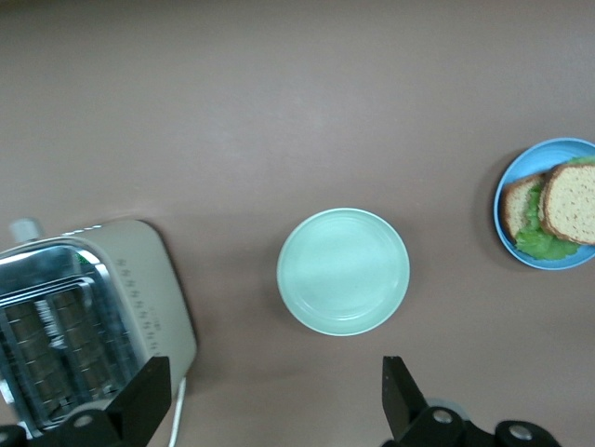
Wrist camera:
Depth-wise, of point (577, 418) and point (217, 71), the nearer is point (217, 71).
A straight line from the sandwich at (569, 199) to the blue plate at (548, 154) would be 84 mm long.
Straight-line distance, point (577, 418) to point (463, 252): 361 mm.
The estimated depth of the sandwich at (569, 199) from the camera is 497 mm.
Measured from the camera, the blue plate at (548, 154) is 540 mm away.
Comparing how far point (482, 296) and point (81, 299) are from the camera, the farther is point (482, 296).
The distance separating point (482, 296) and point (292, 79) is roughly 449 mm.
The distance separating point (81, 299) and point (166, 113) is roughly 281 mm.
